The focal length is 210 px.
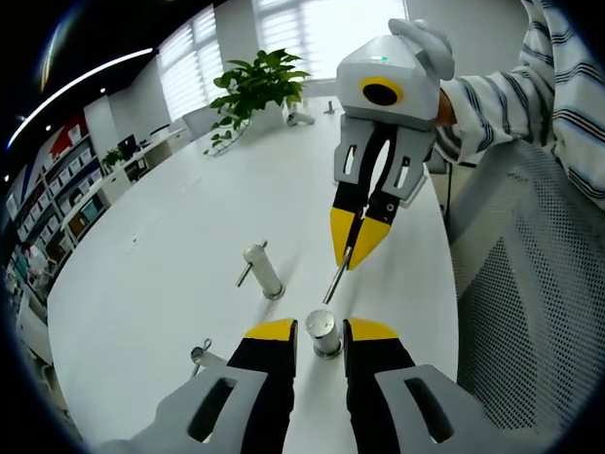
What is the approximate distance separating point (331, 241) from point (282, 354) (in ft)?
0.657

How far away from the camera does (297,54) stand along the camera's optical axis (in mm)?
1779

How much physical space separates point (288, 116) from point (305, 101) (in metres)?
0.573

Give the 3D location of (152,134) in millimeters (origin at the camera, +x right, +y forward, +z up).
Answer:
(-2684, 2661, 1617)

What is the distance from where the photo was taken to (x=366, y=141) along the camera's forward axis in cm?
15.1

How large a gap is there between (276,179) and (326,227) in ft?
0.623

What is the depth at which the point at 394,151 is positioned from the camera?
14.9 cm

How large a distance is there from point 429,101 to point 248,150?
61.5cm

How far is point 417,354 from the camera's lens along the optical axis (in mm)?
137

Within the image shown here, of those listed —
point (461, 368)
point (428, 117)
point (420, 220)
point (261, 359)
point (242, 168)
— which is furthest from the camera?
point (242, 168)

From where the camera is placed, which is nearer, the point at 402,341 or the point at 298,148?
the point at 402,341

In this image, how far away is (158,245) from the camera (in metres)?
0.327

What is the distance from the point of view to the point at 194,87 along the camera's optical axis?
8.332 feet

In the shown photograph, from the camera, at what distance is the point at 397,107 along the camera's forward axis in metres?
0.111

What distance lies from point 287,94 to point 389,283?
78.5 cm

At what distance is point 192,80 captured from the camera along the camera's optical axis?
245.7cm

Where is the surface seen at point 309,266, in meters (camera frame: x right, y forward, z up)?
(0.008, 0.238, -0.046)

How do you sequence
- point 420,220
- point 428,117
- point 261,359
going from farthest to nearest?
point 420,220
point 428,117
point 261,359

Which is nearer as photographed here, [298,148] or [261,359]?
[261,359]

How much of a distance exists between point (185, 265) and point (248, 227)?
118 mm

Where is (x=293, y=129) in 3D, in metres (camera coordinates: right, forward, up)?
(-0.039, 0.742, 0.382)

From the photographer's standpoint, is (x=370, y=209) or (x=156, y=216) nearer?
(x=370, y=209)

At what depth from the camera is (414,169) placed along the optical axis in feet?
0.444
